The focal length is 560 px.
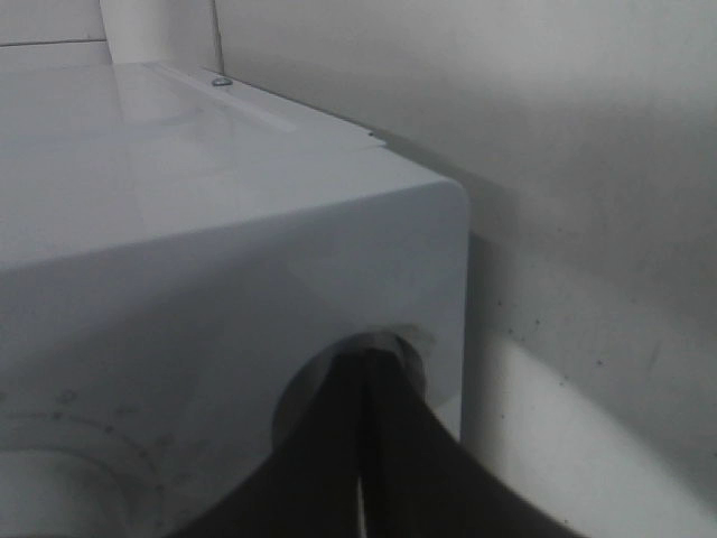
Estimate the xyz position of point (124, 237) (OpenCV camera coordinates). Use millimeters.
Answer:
(-37, -2, 89)

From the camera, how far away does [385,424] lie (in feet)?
0.283

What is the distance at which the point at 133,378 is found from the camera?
0.092 metres

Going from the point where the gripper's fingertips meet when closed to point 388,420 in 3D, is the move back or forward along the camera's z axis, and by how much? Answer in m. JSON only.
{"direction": "back", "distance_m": 0.033}

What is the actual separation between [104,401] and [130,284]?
2.0cm

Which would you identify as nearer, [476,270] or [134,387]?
[134,387]

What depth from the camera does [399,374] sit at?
0.339 ft

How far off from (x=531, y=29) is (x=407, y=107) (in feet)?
0.176

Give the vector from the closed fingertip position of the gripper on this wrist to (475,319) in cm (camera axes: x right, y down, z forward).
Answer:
(3.2, -1.1, 3.4)

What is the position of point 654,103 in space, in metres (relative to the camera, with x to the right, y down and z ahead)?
(0.050, -0.024, 0.096)

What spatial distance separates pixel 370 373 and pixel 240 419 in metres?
0.025

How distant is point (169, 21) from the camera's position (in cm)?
42.9

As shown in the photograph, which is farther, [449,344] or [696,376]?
[449,344]

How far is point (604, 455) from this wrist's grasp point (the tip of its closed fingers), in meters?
0.055

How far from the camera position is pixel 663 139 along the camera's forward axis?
0.313 feet

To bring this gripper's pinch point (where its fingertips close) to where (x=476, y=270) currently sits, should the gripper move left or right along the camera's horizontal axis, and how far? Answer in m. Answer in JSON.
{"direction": "right", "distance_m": 0.031}

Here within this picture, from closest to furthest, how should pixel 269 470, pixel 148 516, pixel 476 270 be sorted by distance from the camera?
pixel 269 470 < pixel 148 516 < pixel 476 270

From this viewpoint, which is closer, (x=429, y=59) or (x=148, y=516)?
(x=148, y=516)

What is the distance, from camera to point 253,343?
0.331 ft

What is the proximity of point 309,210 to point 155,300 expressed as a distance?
1.19 inches

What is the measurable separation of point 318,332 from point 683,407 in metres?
0.068

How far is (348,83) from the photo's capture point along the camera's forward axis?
19.8 cm

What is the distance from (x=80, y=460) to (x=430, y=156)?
11.2cm

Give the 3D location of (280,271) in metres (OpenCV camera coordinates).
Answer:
(-0.014, 0.005, 0.100)

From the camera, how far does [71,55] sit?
28.70 inches

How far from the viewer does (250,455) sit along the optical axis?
0.350ft

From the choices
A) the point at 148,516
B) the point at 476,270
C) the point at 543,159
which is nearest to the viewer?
the point at 148,516
